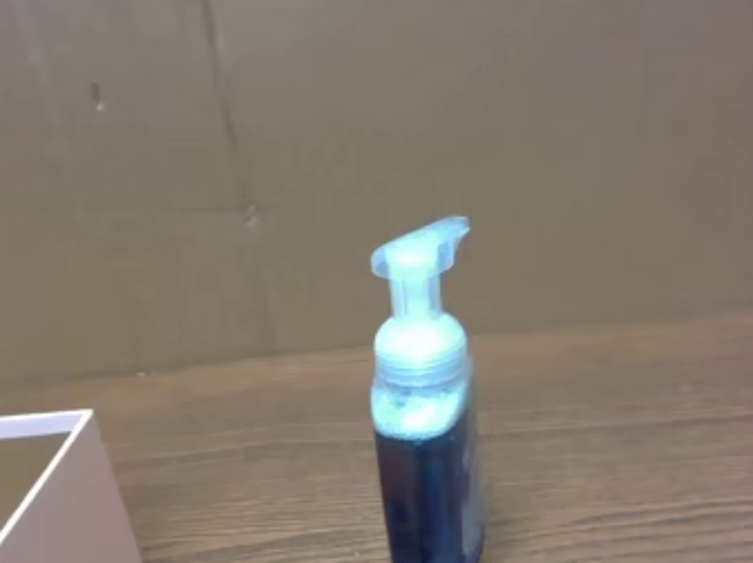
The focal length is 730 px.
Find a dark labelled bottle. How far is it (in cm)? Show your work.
Position in the image: (421, 392)
Opposite edges: (371, 410), (472, 405)
Span in pixels = √((472 − 371)² + (410 − 405)²) = 101 px
Real span ≈ 4.4 cm
Depth = focal length × real span ÷ span in pixels = 730 × 4.4 ÷ 101 = 31.8 cm
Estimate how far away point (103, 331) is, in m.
0.655
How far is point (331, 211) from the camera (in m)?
0.589
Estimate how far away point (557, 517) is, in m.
0.393
